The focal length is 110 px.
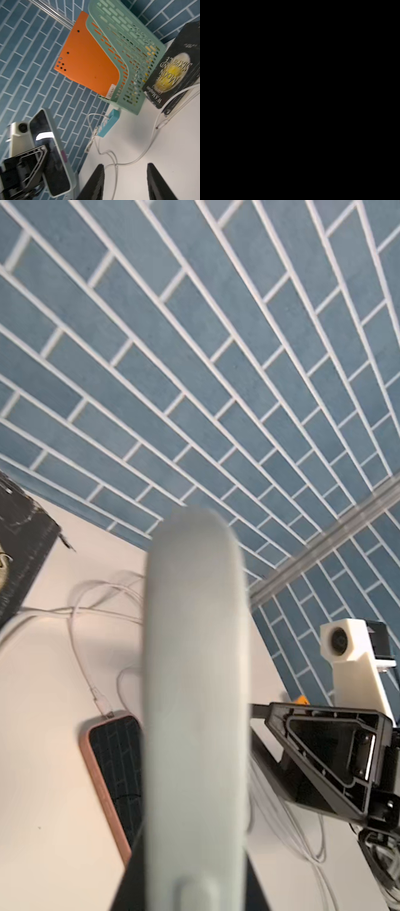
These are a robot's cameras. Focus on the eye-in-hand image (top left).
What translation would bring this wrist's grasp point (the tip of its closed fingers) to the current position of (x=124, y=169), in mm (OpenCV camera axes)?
(53, 134, 223)

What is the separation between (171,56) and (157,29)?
0.169 metres

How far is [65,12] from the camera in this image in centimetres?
66.1

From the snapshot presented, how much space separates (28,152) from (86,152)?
1.723 feet

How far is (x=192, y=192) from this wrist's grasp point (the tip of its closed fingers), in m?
0.155

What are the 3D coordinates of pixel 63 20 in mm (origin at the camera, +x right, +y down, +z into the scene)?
(-196, -414, 700)

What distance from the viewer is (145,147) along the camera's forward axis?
27.4cm

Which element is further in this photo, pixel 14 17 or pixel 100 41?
pixel 14 17

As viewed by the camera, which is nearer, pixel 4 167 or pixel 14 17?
pixel 4 167

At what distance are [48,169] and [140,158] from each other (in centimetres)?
20.3

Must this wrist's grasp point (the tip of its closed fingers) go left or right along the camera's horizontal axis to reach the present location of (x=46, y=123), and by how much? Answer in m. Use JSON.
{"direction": "left", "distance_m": 0.115}

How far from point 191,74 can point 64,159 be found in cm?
28.0

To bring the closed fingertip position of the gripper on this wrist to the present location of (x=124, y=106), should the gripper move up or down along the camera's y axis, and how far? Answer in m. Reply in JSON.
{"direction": "up", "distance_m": 0.034}

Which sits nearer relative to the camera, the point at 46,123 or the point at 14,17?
the point at 46,123

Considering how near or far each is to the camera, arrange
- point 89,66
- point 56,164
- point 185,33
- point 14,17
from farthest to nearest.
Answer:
point 14,17, point 89,66, point 185,33, point 56,164

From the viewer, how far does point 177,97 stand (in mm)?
216

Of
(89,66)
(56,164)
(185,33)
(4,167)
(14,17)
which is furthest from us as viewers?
(14,17)

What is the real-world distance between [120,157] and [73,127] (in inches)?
17.27

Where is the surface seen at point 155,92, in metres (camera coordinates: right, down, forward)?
(0.154, -0.020, 0.289)

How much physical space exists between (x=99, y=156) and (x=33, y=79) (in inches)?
20.14

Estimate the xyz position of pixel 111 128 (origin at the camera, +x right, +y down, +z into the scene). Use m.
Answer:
(0.056, 0.127, 0.522)

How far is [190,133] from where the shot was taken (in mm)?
181

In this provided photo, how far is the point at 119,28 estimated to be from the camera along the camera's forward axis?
345 millimetres

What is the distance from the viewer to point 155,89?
29.4 cm

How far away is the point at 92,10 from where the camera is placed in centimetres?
32.7

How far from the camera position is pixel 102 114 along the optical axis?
2.532 feet

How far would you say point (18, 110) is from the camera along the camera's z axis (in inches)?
26.50
